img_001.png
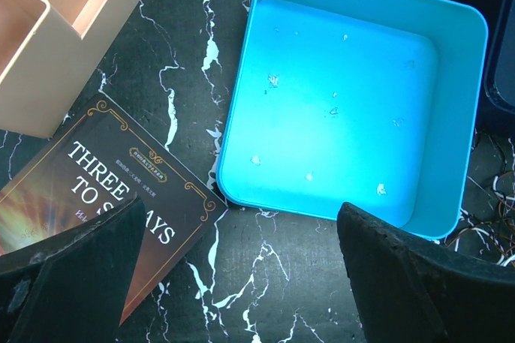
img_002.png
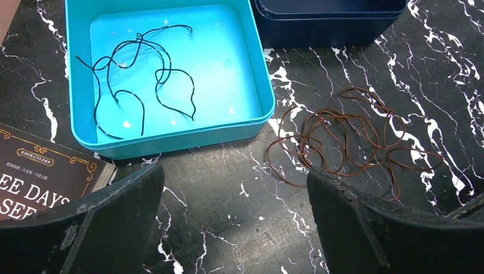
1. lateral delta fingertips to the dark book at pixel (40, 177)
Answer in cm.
Left: 18.9 centimeters.
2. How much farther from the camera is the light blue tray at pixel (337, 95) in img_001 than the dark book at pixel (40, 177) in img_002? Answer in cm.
5.5 centimeters.
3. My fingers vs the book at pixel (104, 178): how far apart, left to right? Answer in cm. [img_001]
Left: 11.1 centimeters.
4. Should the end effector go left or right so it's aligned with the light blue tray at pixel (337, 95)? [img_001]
Right.
